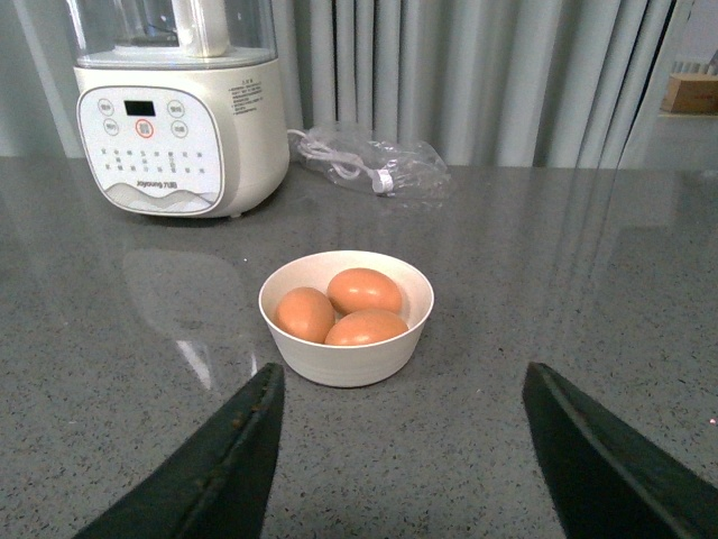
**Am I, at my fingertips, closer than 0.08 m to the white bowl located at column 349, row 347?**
no

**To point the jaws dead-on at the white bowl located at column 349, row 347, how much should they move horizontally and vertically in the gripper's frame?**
0.014 m to the left; 0.096 m down

